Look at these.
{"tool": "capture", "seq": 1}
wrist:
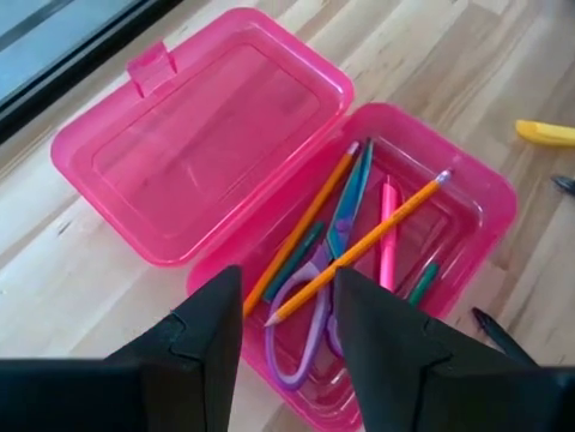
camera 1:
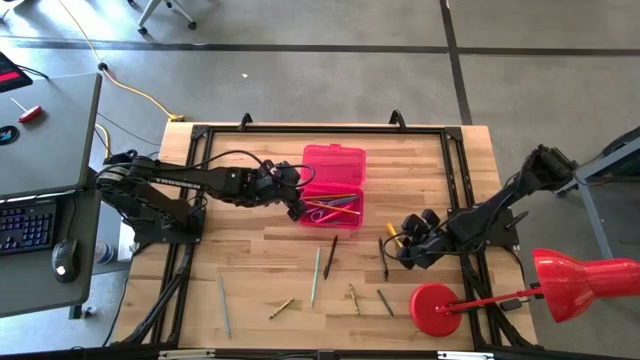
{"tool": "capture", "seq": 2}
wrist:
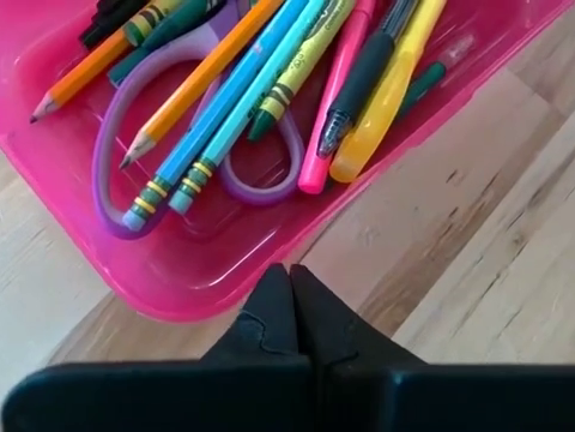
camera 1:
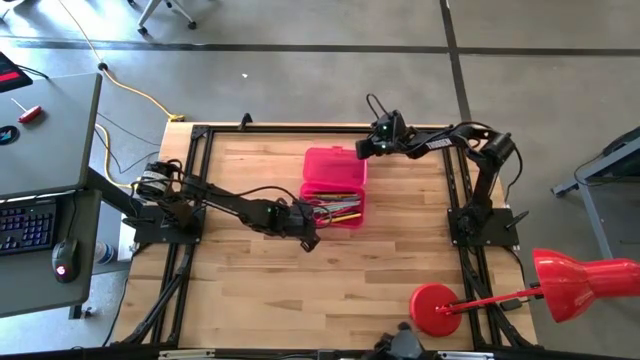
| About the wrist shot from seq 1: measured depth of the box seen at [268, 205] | 30.8cm |
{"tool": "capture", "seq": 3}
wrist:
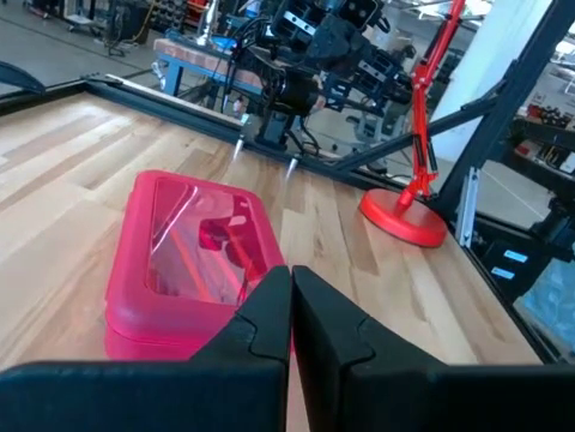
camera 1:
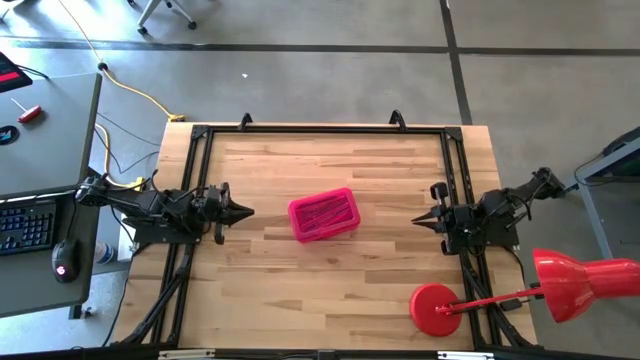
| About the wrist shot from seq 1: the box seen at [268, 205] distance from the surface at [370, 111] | 11.5cm |
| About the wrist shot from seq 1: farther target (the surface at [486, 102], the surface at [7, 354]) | The surface at [486, 102] |
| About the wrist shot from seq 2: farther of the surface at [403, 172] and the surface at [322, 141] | The surface at [403, 172] |
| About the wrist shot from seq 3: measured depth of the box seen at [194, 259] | 35.3cm |
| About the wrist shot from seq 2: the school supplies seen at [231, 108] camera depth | 13.7cm |
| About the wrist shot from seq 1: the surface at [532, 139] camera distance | 35.6cm |
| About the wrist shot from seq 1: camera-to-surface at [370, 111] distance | 32.4cm |
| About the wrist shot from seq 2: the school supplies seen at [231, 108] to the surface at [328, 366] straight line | 10.1cm |
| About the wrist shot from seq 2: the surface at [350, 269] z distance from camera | 15.3cm |
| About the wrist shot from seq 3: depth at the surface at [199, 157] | 62.1cm |
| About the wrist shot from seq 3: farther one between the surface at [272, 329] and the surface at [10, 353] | The surface at [10, 353] |
